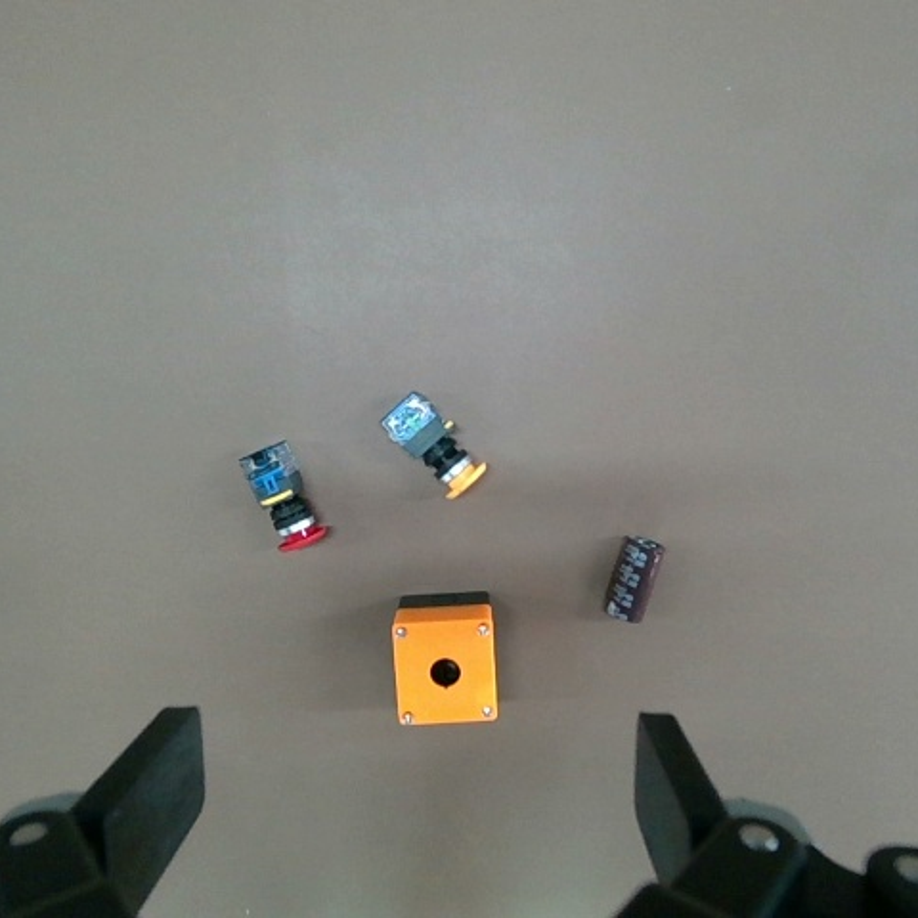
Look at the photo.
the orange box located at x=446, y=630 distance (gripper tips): 36.9 centimetres.
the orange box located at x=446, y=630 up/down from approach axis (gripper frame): Down by 10.2 centimetres.
